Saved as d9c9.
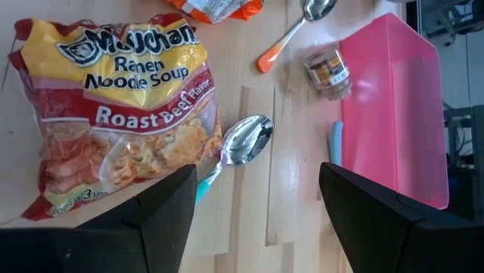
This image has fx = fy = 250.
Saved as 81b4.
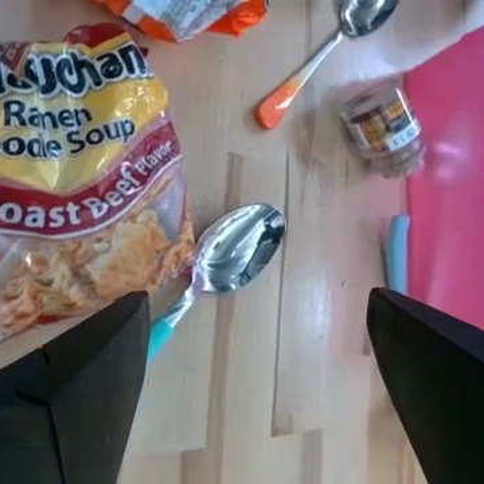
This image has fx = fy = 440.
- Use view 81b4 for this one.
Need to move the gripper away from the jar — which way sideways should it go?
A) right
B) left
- B
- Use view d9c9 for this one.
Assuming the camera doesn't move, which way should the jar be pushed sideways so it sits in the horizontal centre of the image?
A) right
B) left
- B
